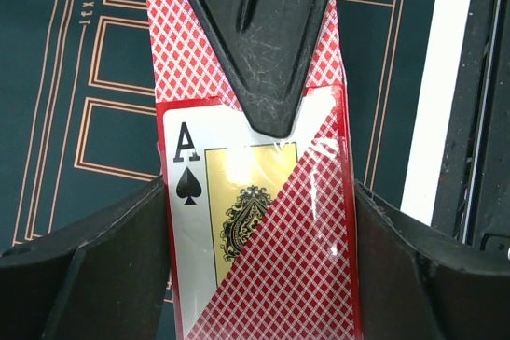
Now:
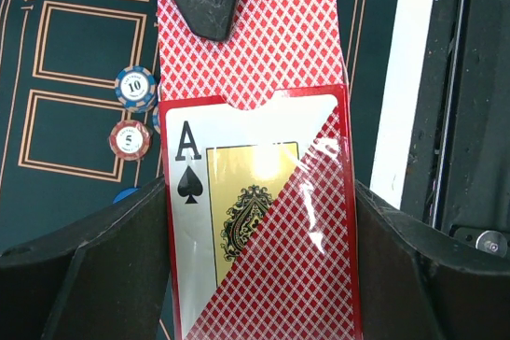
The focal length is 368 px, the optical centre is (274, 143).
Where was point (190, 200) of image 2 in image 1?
moved
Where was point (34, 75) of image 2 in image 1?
[90, 84]
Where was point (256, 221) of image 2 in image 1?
moved
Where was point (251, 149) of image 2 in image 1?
moved
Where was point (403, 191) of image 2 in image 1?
[435, 199]
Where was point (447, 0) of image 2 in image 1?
[481, 14]
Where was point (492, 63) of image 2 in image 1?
out of view
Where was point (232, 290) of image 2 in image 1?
moved
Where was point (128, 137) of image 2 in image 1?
hidden
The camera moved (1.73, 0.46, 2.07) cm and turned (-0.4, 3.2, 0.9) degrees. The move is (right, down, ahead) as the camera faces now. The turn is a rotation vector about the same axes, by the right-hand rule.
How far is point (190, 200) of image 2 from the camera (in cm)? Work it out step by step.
Same point in image 1: it moved, so can't triangulate
Depth by eye ~ 12.3 cm
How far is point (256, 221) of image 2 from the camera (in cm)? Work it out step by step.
Same point in image 1: it moved, so can't triangulate
Depth by eye ~ 12.1 cm
